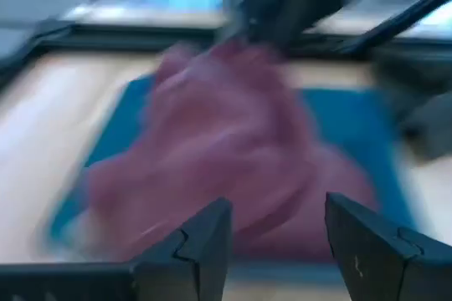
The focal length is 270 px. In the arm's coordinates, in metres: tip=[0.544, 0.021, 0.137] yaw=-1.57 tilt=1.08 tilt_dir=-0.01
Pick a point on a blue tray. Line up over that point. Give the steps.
Blue tray: pixel (348, 112)
Spot straight below the gripper: (259, 293)
Error right in the image ≈ 0.096 m
Error up in the image ≈ 0.170 m
Image right, in the arm's axes = (cos(yaw), sin(yaw)) = (cos(-1.57), sin(-1.57)) = (0.001, -1.000)
Image up, in the arm's axes = (-sin(yaw), cos(yaw)) = (1.000, 0.001)
Move = error right × image right + error up × image up = 0.096 × (0.001, -1.000) + 0.170 × (1.000, 0.001) = (0.170, -0.096) m
Target = tip + move = (0.544, 0.021) + (0.170, -0.096) = (0.714, -0.075) m
Length of the move = √(0.170² + (-0.096)²) = 0.195 m
Lined up before moving (within 0.02 m)? 0.195 ≥ 0.02, so no
